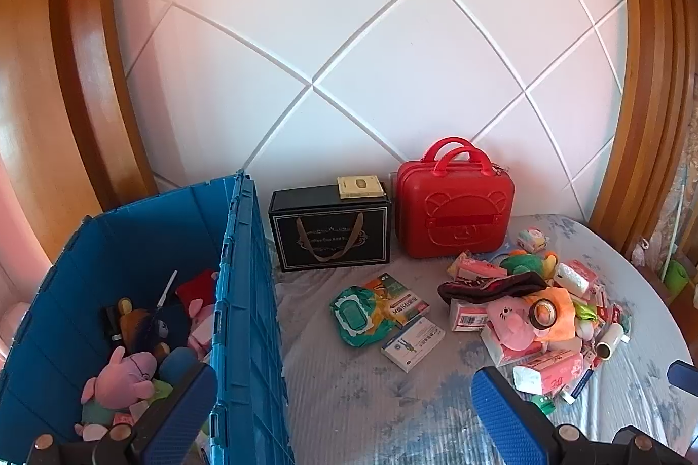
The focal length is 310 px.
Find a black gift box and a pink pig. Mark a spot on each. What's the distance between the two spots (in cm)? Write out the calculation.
Black gift box: pixel (330, 234), depth ~ 72.4 cm
Pink pig: pixel (120, 375), depth ~ 36.8 cm
Difference in the image plane ~ 39.7 cm
Depth difference = 72.4 - 36.8 = 35.6 cm
Distance = sqrt(difference in the image plane**2 + depth difference**2) = sqrt(39.7**2 + 35.6**2) = 53.3 cm
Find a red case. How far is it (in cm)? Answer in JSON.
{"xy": [456, 209], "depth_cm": 69.1}
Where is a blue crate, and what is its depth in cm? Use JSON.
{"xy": [252, 319], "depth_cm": 33.1}
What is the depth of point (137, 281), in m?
0.65
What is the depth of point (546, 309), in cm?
49.4
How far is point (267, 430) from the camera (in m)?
0.28
